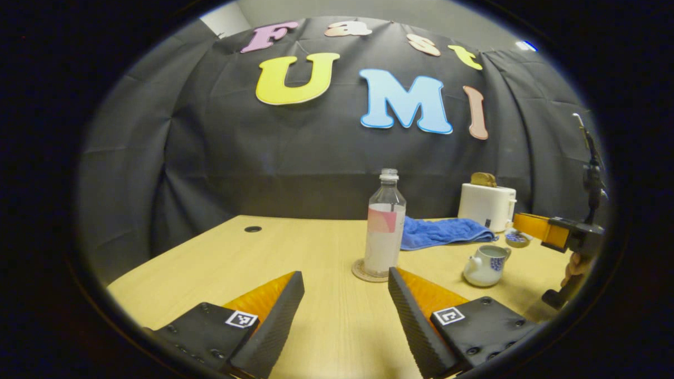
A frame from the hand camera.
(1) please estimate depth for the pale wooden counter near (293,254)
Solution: 39.8 cm
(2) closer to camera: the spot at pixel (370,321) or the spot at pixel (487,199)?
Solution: the spot at pixel (370,321)
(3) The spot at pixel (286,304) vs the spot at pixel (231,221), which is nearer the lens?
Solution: the spot at pixel (286,304)
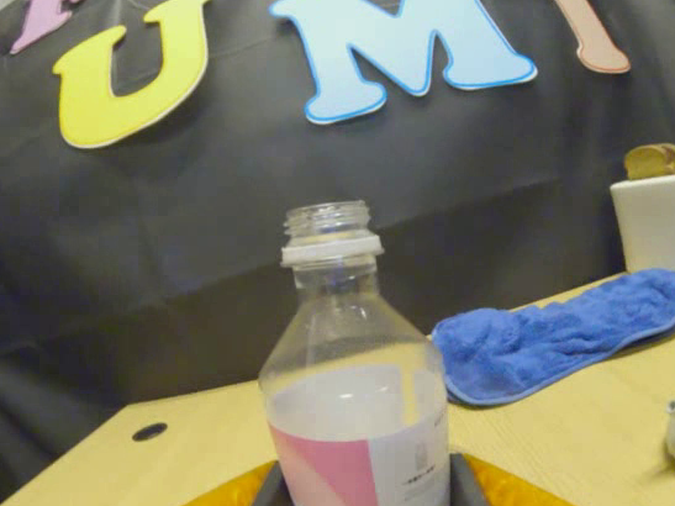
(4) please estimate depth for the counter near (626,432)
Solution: 22.0 cm
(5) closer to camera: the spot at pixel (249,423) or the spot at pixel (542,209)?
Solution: the spot at pixel (249,423)
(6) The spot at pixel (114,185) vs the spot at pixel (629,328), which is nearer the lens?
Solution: the spot at pixel (629,328)
